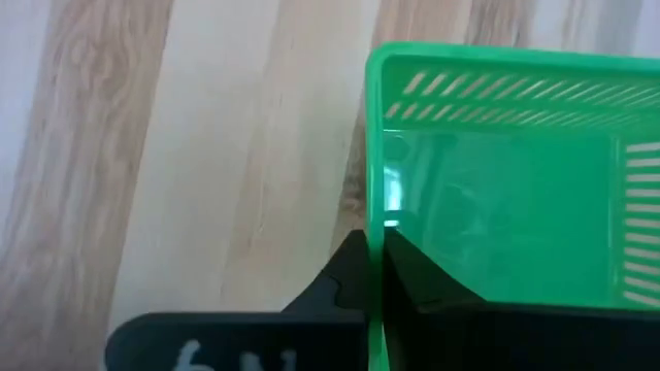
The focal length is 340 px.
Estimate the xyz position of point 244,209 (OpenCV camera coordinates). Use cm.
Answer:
(-3.9, 1.0, 14.8)

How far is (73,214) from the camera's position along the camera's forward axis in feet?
0.46

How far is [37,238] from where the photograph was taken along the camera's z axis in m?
0.14

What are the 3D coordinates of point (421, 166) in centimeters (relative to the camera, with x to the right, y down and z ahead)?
(4.1, -1.0, 15.4)

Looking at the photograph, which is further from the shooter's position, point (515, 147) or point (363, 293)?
point (515, 147)

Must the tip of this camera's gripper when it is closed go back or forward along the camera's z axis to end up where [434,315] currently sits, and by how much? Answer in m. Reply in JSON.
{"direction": "back", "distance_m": 0.052}

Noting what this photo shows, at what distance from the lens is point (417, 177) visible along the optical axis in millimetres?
154

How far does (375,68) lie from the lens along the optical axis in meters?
0.10

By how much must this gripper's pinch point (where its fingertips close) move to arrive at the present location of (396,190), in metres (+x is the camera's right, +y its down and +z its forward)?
(0.018, -0.017, 0.043)

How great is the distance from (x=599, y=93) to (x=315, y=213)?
0.399ft

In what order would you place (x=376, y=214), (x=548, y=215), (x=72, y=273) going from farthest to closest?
1. (x=548, y=215)
2. (x=72, y=273)
3. (x=376, y=214)

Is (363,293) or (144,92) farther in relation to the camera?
(144,92)

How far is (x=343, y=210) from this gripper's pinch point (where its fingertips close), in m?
0.04

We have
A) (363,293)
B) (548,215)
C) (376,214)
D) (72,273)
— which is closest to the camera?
(363,293)

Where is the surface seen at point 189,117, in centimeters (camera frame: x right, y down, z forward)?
(-6.3, -3.0, 14.6)

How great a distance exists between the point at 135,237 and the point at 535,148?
0.615 feet

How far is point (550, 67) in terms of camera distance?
10.5 cm

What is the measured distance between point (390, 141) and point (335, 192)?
3.4 centimetres

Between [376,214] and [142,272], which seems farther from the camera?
[142,272]

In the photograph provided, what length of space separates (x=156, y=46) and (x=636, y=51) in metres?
0.23

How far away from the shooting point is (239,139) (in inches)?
5.82

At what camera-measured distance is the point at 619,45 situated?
16.8 centimetres

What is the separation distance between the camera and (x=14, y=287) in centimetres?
13.7

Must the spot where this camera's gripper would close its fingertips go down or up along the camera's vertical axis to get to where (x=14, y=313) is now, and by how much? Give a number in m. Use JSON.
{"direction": "down", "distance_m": 0.034}

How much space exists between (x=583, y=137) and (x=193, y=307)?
7.83 inches

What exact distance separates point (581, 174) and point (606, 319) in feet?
0.52

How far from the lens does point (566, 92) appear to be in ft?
0.41
